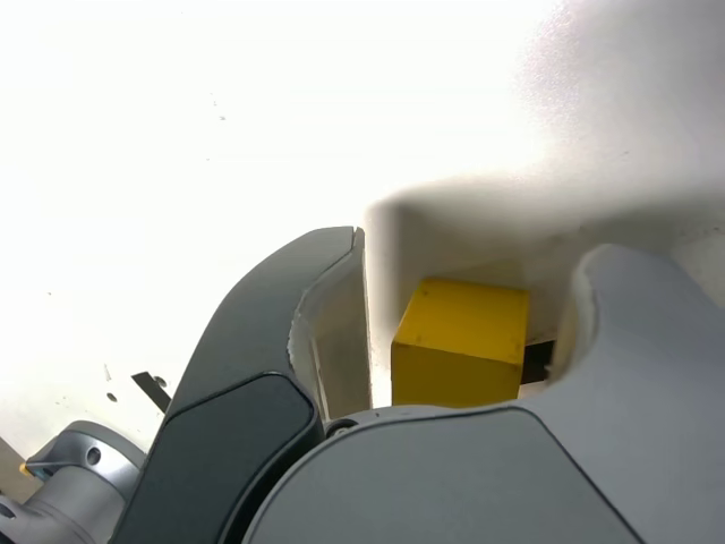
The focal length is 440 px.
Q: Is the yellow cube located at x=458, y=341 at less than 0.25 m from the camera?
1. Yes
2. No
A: 1.
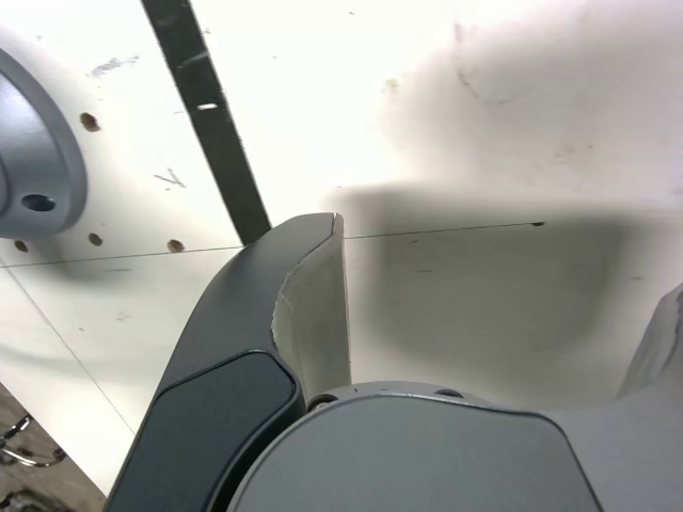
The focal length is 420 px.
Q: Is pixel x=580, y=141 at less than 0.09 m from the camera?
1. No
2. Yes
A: 1.
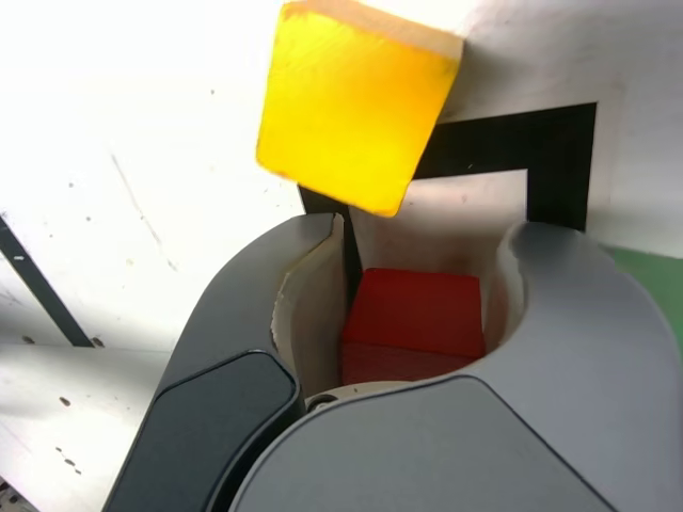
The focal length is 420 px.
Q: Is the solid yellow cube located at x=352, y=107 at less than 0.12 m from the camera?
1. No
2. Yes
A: 2.
